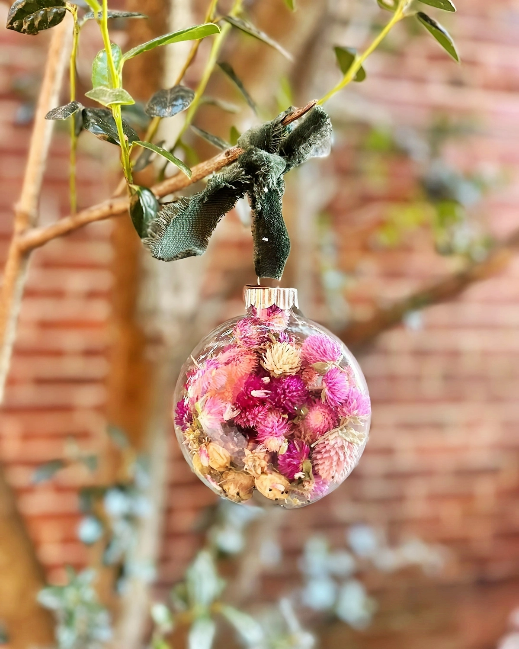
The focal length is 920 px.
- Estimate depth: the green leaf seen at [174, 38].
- 13.9 inches.
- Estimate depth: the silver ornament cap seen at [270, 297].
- 14.9 inches.
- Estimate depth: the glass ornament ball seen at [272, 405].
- 14.2 inches.
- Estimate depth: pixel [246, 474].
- 14.5 inches.
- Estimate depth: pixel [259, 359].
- 14.4 inches.
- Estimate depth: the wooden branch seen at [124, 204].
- 15.7 inches.
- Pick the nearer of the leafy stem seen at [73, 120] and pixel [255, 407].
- Pixel [255, 407].
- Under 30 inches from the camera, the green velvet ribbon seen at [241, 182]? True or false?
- True.
